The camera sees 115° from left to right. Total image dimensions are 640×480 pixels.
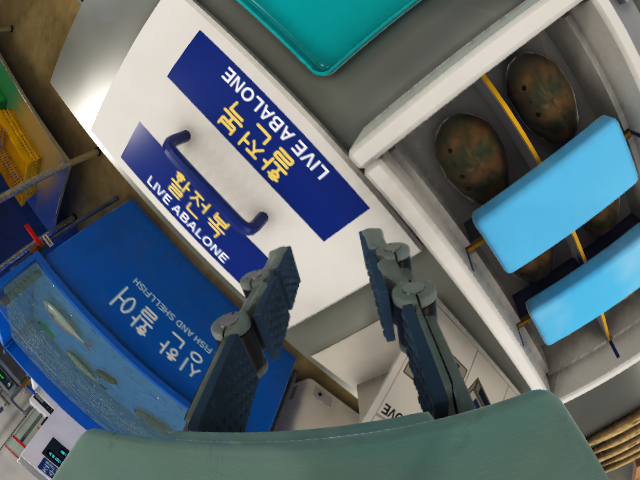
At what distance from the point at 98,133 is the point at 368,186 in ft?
1.024

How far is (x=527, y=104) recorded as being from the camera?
0.186 metres

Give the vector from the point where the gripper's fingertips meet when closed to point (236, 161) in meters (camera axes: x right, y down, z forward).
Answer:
(-0.080, -0.089, 0.109)

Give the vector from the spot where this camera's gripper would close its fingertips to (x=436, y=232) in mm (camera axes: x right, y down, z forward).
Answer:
(69, -22, 23)

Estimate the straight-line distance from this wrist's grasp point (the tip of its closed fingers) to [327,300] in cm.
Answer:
17.0

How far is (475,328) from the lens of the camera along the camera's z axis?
13.28 inches

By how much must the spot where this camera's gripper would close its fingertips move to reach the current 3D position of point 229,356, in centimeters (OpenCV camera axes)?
(-3.4, 2.1, -7.1)

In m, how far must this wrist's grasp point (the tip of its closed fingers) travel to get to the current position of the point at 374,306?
0.201

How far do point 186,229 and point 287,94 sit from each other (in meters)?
0.184

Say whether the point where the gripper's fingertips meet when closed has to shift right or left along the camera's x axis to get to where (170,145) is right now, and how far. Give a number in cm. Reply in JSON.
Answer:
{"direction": "left", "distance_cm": 13.3}

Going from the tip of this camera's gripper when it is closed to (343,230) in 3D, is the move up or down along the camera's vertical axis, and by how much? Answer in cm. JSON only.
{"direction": "up", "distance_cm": 2.6}

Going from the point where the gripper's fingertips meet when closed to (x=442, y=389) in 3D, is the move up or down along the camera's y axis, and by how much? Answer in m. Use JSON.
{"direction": "down", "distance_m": 0.017}

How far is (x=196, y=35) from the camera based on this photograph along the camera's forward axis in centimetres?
22.6

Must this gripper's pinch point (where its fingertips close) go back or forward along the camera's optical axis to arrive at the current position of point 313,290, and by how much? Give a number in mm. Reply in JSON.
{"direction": "forward", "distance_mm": 161}

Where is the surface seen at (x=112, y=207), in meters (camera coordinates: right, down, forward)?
(-1.141, -0.179, 1.497)

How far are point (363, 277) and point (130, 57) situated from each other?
327 millimetres

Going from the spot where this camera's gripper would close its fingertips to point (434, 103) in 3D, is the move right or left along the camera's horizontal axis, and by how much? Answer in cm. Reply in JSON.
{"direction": "right", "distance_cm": 5.8}

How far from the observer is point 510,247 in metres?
0.201

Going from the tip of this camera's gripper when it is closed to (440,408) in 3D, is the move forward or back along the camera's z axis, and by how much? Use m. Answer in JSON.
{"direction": "back", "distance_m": 0.107}

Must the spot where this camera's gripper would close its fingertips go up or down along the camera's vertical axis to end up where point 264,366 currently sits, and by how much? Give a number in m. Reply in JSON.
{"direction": "down", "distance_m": 0.034}
